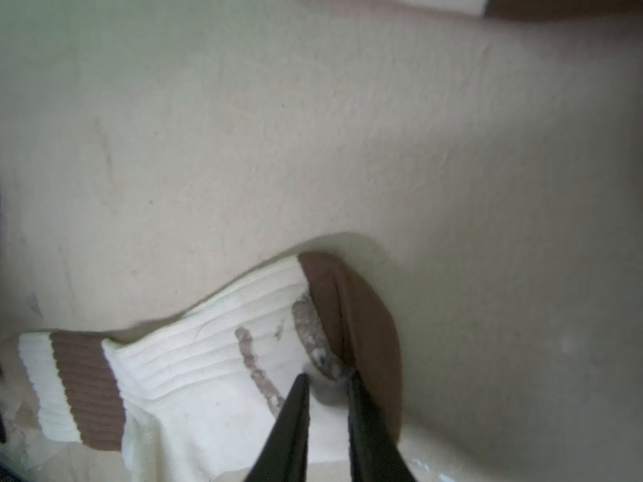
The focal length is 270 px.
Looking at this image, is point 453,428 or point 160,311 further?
point 160,311

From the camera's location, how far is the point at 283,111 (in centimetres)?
9.0

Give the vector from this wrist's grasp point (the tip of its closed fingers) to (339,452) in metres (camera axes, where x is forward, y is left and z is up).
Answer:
(0.012, -0.004, -0.028)

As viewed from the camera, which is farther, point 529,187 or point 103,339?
point 103,339

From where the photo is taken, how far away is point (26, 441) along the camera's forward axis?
0.249 metres

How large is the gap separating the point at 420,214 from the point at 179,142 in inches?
3.82

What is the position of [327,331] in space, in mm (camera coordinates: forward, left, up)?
(97, -2, -30)

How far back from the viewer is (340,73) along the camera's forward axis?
0.266 feet

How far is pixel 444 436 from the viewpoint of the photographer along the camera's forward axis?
9.1 cm

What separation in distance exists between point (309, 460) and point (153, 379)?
0.092 m

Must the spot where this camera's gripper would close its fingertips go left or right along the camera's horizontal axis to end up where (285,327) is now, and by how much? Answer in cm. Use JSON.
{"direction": "left", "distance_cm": 1.7}

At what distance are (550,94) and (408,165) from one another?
0.117 feet

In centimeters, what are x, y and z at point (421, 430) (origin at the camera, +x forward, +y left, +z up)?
(9.4, -3.5, -6.1)

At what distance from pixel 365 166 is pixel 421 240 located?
0.027 m

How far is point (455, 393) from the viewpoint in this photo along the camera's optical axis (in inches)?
3.41

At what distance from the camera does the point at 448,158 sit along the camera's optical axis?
74 millimetres

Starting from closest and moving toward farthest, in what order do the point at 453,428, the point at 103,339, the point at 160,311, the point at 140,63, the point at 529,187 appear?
the point at 529,187 < the point at 453,428 < the point at 140,63 < the point at 160,311 < the point at 103,339

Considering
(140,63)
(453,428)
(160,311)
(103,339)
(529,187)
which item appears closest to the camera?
(529,187)

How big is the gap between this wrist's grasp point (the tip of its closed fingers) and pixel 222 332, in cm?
5.4

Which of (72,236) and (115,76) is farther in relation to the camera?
(72,236)

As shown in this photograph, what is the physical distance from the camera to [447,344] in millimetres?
85

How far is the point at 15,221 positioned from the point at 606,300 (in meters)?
0.290

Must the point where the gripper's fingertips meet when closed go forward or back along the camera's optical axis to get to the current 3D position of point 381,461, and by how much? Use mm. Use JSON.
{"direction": "back", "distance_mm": 35}

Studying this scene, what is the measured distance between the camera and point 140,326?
14.6cm

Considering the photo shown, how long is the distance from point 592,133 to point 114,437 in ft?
0.881

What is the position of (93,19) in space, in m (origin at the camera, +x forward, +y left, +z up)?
(0.117, 0.097, 0.088)

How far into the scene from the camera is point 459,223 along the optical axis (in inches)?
3.01
